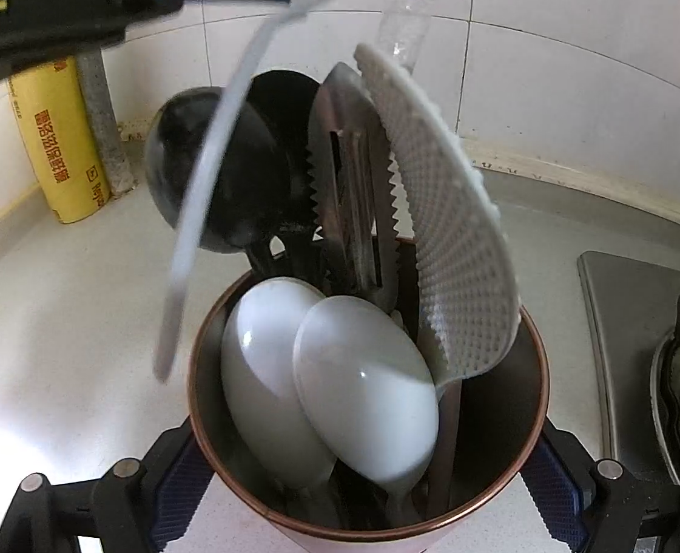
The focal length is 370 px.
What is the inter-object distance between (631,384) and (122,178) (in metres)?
0.565

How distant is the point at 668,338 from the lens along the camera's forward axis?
197 mm

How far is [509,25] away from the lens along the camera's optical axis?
0.258m

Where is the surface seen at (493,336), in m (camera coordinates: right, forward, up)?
(0.027, 0.062, -0.011)

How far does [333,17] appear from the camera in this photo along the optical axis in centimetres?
30.6

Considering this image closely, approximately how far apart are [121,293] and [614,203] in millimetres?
487

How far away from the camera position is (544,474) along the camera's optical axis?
76 mm

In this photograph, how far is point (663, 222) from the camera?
29.2 cm

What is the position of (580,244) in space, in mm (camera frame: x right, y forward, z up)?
(214, 285, 29)

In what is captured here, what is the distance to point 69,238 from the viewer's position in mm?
363

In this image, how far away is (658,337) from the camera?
212 mm

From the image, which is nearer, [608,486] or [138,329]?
[608,486]

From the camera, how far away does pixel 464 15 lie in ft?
0.875

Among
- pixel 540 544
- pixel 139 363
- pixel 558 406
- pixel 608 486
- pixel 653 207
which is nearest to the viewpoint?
pixel 608 486

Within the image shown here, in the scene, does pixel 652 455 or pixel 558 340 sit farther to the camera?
pixel 558 340

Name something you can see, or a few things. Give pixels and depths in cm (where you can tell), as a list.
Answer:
- dimpled white rice paddle [455, 247]
- black round ladle [241, 181]
- copper-rimmed round metal utensil holder [531, 345]
- white countertop [54, 345]: 24.8 cm

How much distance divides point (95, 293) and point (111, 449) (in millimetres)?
160

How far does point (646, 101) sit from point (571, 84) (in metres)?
0.085
